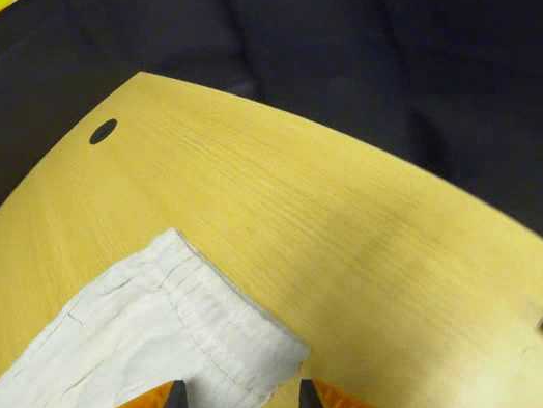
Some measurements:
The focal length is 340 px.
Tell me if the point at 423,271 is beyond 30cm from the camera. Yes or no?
no

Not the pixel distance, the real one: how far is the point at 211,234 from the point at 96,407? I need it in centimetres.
16.7cm

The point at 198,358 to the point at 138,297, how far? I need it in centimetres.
7.4cm

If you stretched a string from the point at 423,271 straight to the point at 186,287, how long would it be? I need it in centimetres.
15.1cm

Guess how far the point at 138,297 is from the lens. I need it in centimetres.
21.5cm

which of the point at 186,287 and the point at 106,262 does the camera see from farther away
the point at 106,262

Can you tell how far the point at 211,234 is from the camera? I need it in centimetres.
24.0cm

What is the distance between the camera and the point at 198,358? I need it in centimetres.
17.1cm

